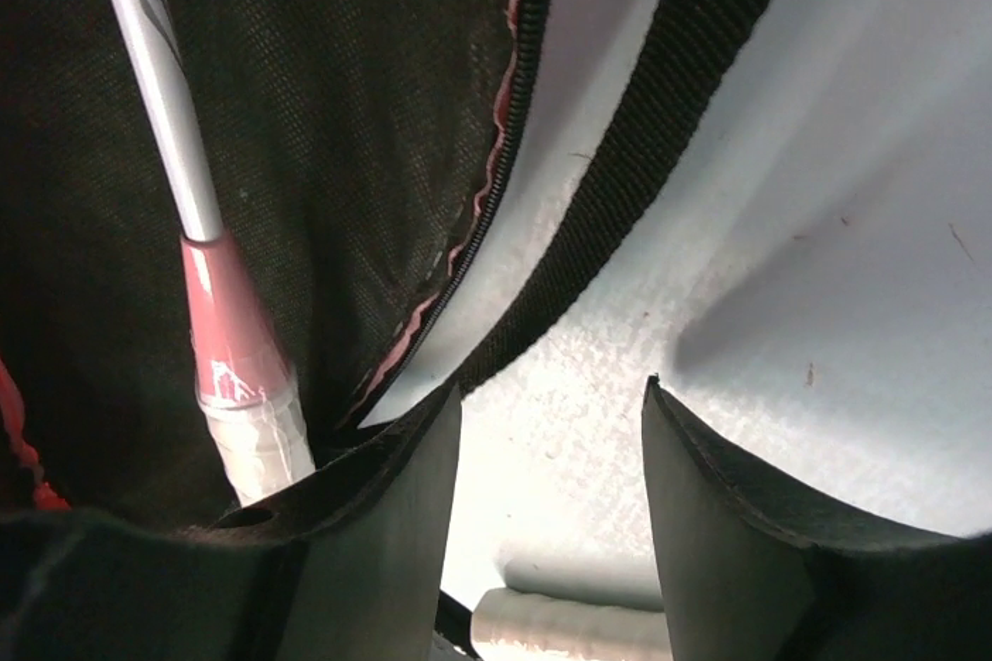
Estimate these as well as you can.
If a tool sweeps the black zip seen at <536, 28> rightward in the camera image, does the black zip seen at <536, 28> get closer to the black strap seen at <703, 21>?
(A) no
(B) yes
B

To guide a person at the camera from the black strap seen at <703, 21> to the black zip seen at <536, 28>, do I say go left or right?
(A) right
(B) left
B

